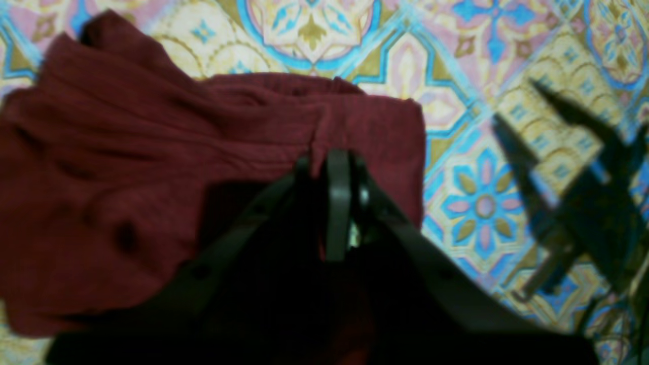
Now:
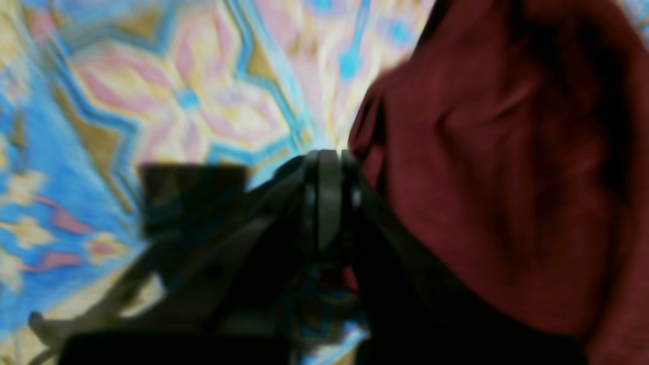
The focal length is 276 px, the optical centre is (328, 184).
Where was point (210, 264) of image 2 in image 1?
on the gripper
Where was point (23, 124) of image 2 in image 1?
out of view
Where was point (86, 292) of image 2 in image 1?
out of view
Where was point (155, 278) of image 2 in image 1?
out of view
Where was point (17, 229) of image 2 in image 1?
out of view
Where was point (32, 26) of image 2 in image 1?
out of view
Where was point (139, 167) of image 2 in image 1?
out of view
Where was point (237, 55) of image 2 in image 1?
out of view
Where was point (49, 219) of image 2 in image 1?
out of view
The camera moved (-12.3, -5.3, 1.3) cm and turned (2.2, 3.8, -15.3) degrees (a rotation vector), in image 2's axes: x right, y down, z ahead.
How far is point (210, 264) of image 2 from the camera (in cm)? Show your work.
Match in image 1: it moves with the camera, so can't triangulate
Estimated depth ≈ 6.5 cm
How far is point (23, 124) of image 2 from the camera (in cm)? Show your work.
Match in image 1: out of view, so can't triangulate
Estimated depth ≈ 10.1 cm
